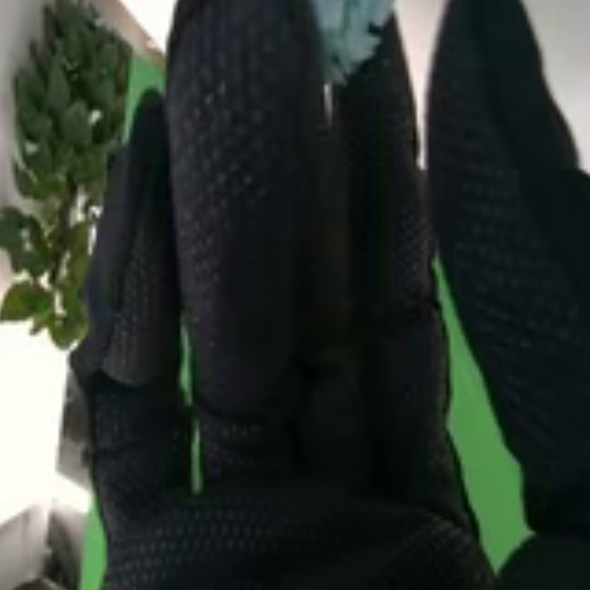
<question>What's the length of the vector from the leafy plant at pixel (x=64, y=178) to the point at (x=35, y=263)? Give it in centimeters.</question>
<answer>37.6</answer>
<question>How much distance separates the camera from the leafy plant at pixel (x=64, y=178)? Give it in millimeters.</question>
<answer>2695</answer>
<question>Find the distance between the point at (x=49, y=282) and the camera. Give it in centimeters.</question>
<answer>281.2</answer>
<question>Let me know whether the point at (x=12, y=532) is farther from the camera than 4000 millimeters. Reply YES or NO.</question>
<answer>NO</answer>
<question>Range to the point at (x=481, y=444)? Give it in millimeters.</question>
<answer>1121</answer>
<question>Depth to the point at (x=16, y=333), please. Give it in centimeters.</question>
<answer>284.9</answer>
